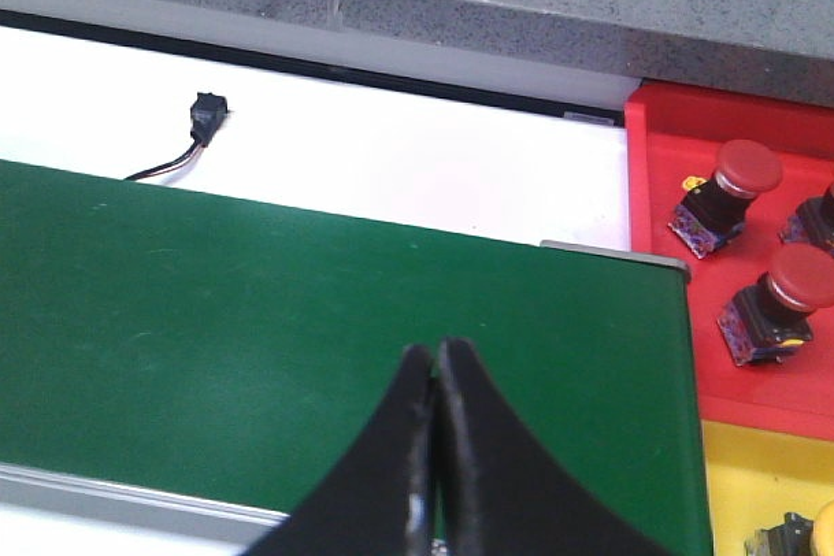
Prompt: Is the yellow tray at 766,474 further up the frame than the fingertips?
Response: No.

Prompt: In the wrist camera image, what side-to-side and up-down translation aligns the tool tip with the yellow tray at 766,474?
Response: Go 17.1 centimetres right and 18.3 centimetres down.

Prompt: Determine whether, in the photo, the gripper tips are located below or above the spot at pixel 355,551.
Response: In the photo, the gripper tips are above the spot at pixel 355,551.

